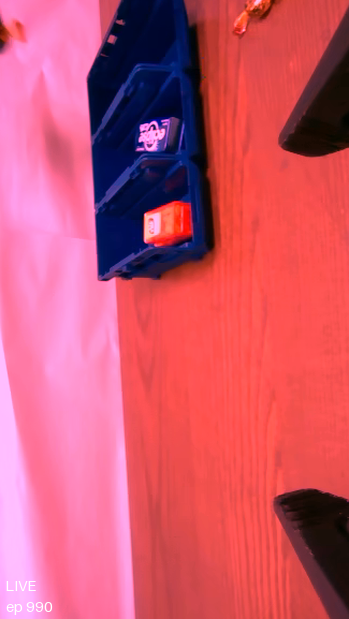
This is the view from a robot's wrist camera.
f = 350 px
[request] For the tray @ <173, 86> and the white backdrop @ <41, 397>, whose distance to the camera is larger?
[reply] the white backdrop
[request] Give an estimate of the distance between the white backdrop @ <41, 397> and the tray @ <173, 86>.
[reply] 0.459 metres
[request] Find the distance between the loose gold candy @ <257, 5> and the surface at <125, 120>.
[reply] 0.184 metres
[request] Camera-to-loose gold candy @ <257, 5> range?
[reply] 0.329 metres
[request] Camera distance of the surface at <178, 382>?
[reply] 0.459 metres
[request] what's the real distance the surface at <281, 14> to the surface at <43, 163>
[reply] 0.407 metres
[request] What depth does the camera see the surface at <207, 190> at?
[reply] 0.407 metres
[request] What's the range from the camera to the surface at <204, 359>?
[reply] 0.412 metres
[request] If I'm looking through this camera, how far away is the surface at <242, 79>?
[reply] 0.360 metres
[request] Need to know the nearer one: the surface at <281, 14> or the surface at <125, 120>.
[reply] the surface at <281, 14>
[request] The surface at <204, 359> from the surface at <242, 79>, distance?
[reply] 0.296 metres
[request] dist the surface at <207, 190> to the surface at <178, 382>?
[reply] 0.241 metres
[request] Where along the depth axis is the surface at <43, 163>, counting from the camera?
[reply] 0.583 metres
